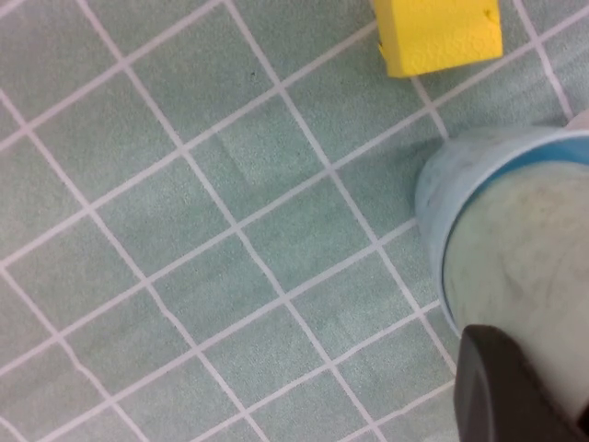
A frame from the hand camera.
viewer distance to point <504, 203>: 0.145 m
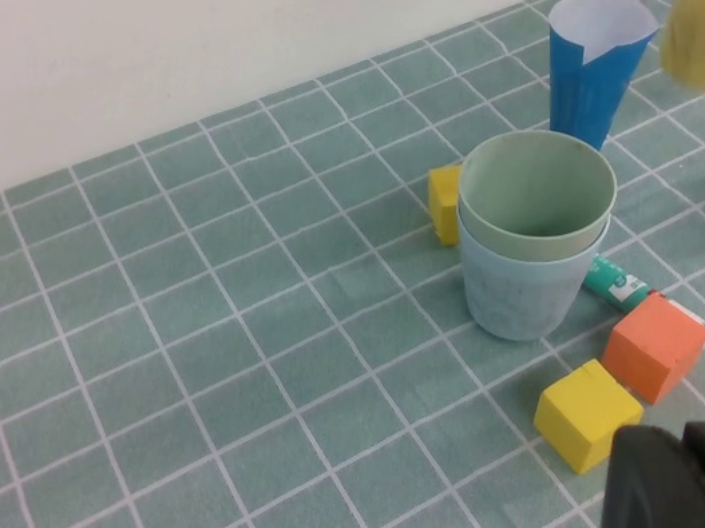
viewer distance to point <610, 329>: 0.470 m
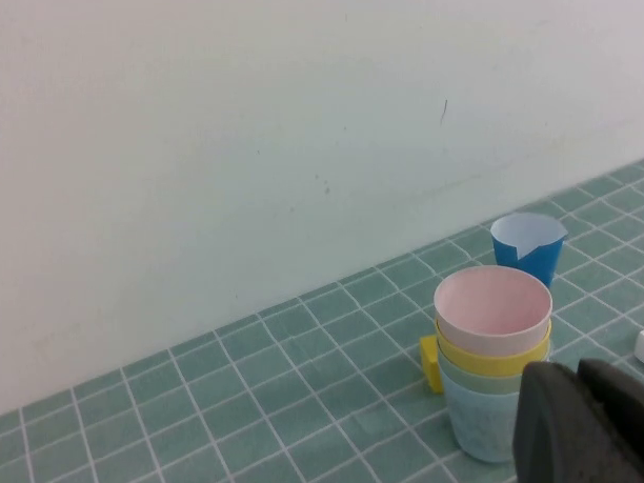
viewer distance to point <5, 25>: 0.479 m
